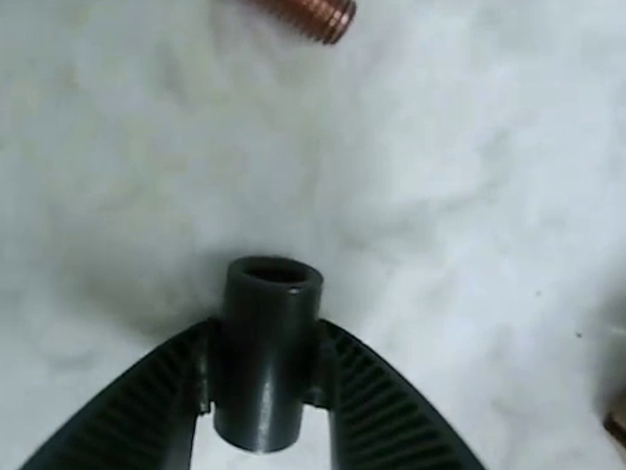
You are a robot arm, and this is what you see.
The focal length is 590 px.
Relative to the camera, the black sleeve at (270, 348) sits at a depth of 11.2 cm.
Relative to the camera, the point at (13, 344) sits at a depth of 11.9 cm.
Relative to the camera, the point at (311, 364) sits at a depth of 11.8 cm.
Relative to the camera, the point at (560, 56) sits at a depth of 11.8 cm.
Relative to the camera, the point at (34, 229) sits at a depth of 11.3 cm.
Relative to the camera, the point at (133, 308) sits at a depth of 12.1 cm.
